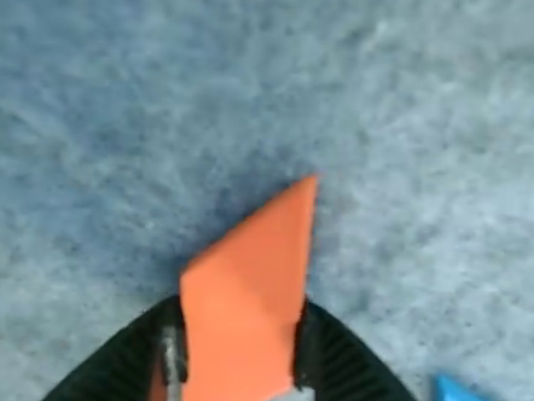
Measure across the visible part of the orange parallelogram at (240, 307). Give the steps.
Physical size: about 2.5 cm
Opposite edges: (180, 301), (302, 314)
Size in pixels = sqrt((302 - 180)^2 + (314 - 301)^2) = 123 px
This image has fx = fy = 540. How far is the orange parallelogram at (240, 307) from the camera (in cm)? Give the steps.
Distance = focal length * physical size / size in pixels = 540 * 2.5 / 123 = 11.0 cm
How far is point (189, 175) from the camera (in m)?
0.11
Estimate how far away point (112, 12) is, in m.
0.10
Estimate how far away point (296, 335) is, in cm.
11.2
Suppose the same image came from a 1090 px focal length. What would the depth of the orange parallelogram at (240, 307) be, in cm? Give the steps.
Distance = focal length * physical size / size in pixels = 1090 * 2.5 / 123 = 22.2 cm
